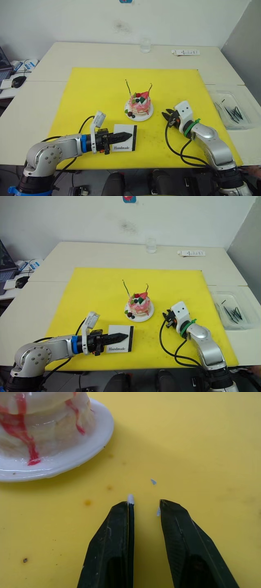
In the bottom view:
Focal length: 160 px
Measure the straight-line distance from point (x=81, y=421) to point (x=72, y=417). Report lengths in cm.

Roughly 0.9 centimeters in a straight line.

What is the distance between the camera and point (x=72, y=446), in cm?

Point (x=72, y=446) sits about 11.7 centimeters away.

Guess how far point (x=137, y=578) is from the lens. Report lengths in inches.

About 3.0 inches.

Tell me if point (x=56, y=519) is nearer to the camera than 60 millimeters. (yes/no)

no

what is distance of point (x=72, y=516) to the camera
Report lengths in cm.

It's about 10.2 centimeters away.

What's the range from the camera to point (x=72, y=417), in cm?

The camera is 10.9 centimeters from point (x=72, y=417).

